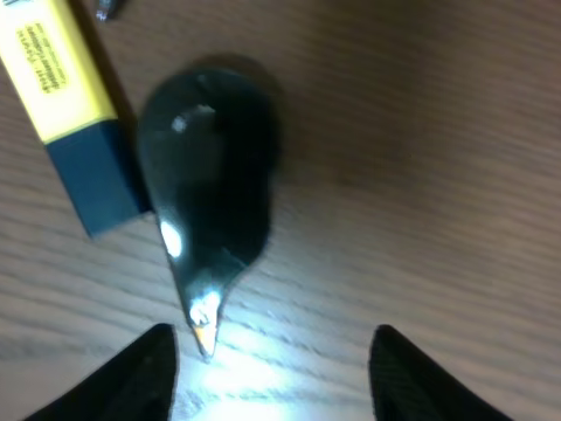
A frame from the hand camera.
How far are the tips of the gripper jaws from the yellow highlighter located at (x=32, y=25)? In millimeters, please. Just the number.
116
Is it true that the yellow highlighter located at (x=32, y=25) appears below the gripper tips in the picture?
no
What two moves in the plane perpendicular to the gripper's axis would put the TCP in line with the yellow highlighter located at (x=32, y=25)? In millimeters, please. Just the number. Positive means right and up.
-71, 73
